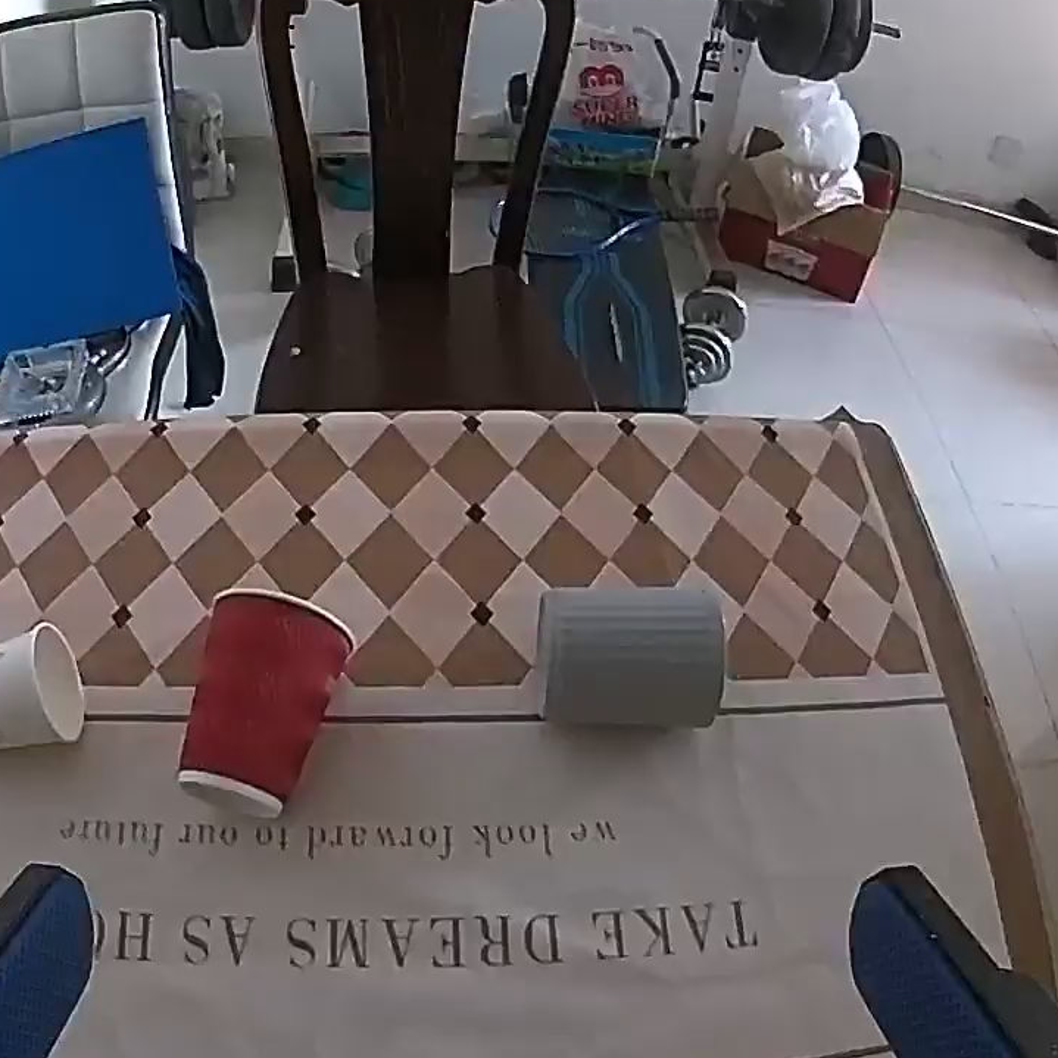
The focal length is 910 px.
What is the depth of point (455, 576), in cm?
60.4
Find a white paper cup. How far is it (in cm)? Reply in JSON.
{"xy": [16, 692], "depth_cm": 46.9}
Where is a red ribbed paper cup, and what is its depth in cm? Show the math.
Location: (277, 652)
Endpoints: (218, 804), (293, 597)
Apparent size = √((293 − 218)² + (804 − 597)²) = 220 px
Physical size ≈ 11.9 cm
Distance = focal length × physical size ÷ apparent size = 910 × 11.9 ÷ 220 = 49.2 cm
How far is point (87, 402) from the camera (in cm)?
108.0
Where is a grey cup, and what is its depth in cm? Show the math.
Location: (629, 658)
Endpoints: (539, 657), (724, 657)
Apparent size = 724 − 539 = 185 px
Physical size ≈ 10.3 cm
Distance = focal length × physical size ÷ apparent size = 910 × 10.3 ÷ 185 = 50.7 cm
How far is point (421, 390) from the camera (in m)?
1.164
